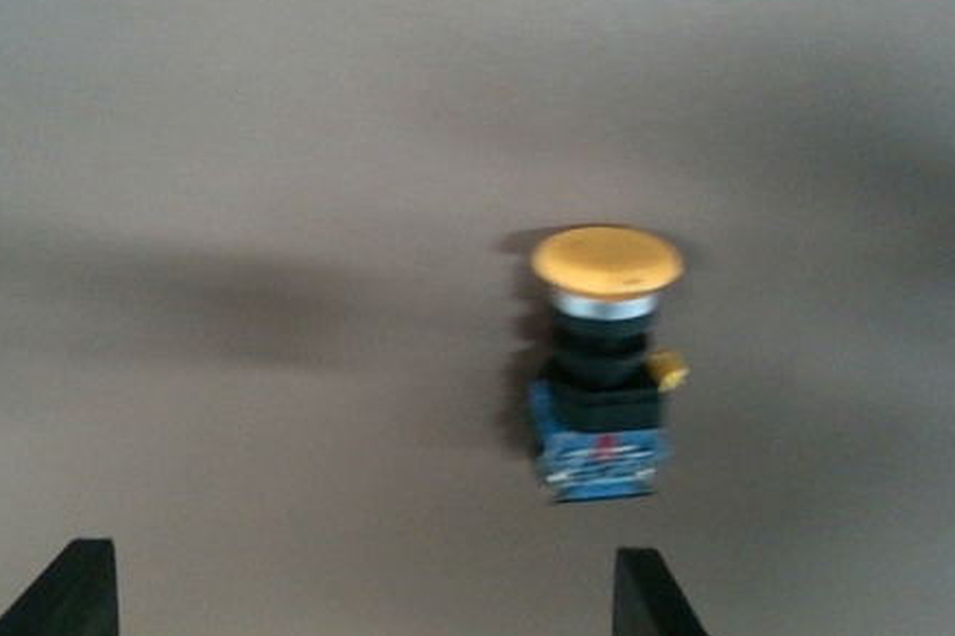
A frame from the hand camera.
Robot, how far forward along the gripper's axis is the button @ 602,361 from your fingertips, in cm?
7.5
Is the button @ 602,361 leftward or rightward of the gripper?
right
